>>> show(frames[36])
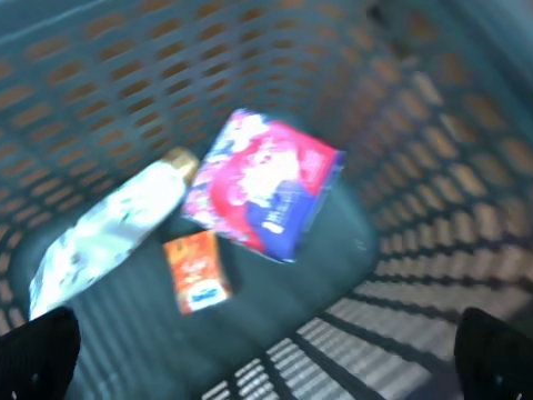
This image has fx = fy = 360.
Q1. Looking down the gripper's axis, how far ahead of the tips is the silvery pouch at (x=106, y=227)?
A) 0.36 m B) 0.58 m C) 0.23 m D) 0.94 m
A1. C

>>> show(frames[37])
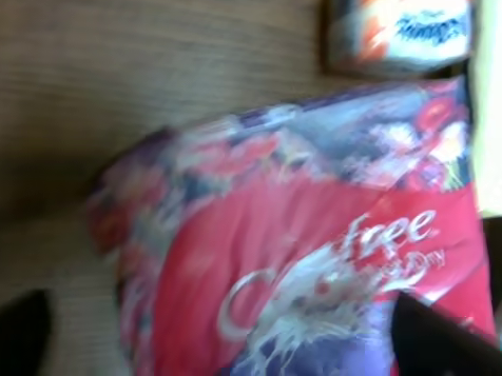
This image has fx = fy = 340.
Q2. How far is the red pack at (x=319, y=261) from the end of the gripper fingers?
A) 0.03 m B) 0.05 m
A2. A

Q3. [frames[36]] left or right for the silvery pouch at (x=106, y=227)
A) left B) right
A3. A

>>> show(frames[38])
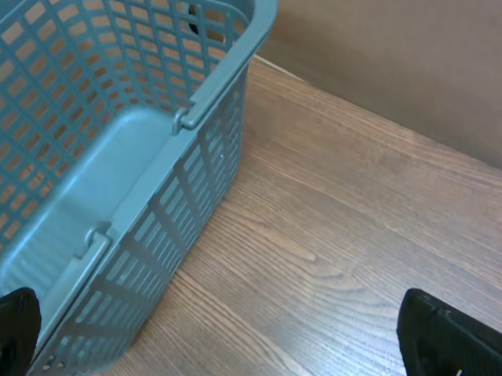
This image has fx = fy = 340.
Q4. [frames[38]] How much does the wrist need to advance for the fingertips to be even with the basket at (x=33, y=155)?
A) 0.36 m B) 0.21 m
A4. A

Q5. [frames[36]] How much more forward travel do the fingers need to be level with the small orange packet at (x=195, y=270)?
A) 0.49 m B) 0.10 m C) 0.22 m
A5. C

